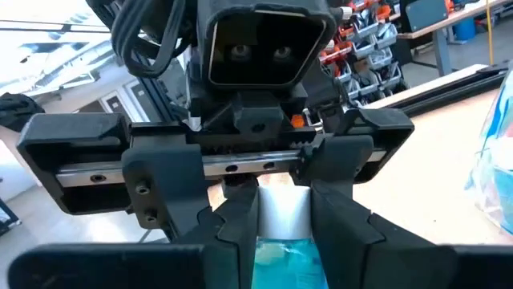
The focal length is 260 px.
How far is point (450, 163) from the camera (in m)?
0.376
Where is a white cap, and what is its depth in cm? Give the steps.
Pixel: (284, 200)
Edge pixels: (284, 185), (284, 239)
Apparent span = 239 - 185 = 54 px
Actual span: about 1.9 cm
Depth = focal length * actual span / apparent span = 260 * 1.9 / 54 = 9.1 cm
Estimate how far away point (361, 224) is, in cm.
6.7
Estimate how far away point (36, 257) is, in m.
0.035
